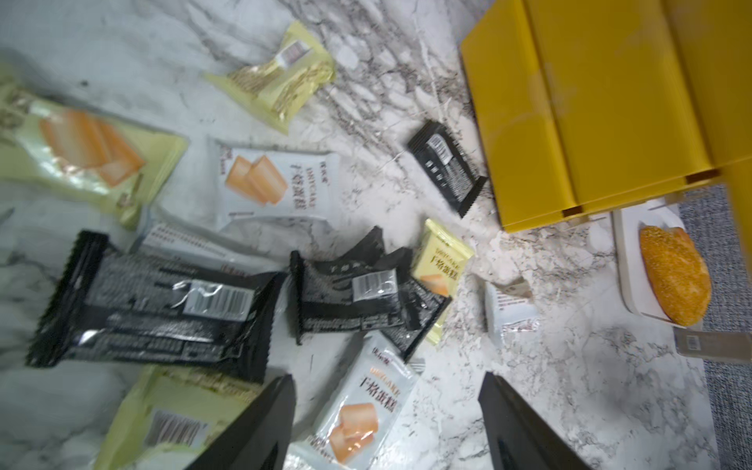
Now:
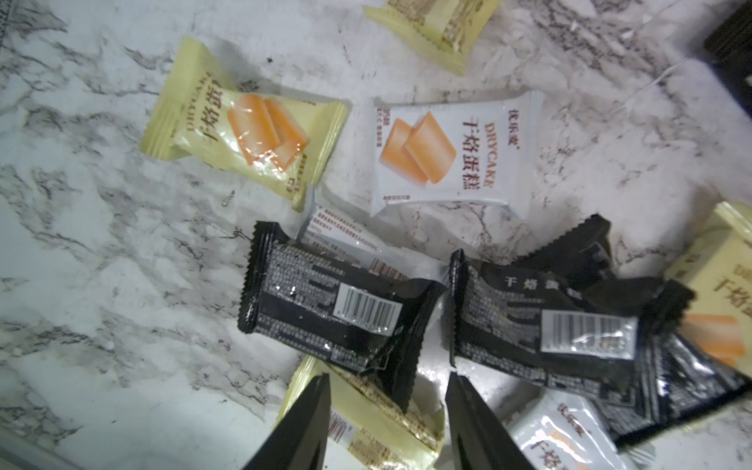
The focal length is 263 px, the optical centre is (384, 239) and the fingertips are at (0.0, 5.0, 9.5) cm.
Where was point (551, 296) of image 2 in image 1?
[356, 270]
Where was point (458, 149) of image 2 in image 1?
[289, 182]
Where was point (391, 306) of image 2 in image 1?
[244, 294]
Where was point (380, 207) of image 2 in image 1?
[225, 223]
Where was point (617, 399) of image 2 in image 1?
[396, 321]
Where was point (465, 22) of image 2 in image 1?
[286, 103]
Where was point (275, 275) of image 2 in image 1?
[107, 284]
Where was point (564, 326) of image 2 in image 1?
[364, 283]
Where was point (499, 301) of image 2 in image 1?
[327, 280]
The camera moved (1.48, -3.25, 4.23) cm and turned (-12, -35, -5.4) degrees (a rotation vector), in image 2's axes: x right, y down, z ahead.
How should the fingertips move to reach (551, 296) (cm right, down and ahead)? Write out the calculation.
Match in image 1: (356, 270)
Lens distortion: small
With the camera's turn undone = (356, 270) rotated by (12, 35, 5.4) degrees = (529, 219)
Shift in y = 219 − 296 = -77 px
Pixels from centre = 219 − 239 = -20 px
Depth = (focal length × move down − pixels from centre × move ahead) ÷ shift = (263 × (-3.25) − (-20) × 4.23) ÷ (-77) = (-854.75 − (-84.6)) ÷ (-77) = -770.15 ÷ (-77) = 10.0 cm
Right of the camera ≈ 6.3 cm
Down from the camera ≈ 2.0 cm
From the fingertips = (right, down, depth) − fingertips = (6.3, 2.0, 10.0) − (0.0, 5.0, 9.5) = (6.3, -3.0, 0.5) cm
Between the fingers? no
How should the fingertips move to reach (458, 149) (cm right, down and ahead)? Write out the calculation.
Match in image 1: (289, 182)
Lens distortion: small
With the camera's turn undone = (289, 182) rotated by (12, 35, 5.4) degrees = (464, 120)
Shift in y = 120 − 149 = -29 px
Pixels from centre = 120 − 239 = -119 px
Depth = (focal length × move down − pixels from centre × move ahead) ÷ shift = (263 × (-3.25) − (-119) × 4.23) ÷ (-29) = (-854.75 − (-503.37)) ÷ (-29) = -351.38 ÷ (-29) = 12.1 cm
Right of the camera ≈ 3.4 cm
Down from the camera ≈ -3.9 cm
From the fingertips = (right, down, depth) − fingertips = (3.4, -3.9, 12.1) − (0.0, 5.0, 9.5) = (3.4, -8.9, 2.6) cm
Between the fingers? no
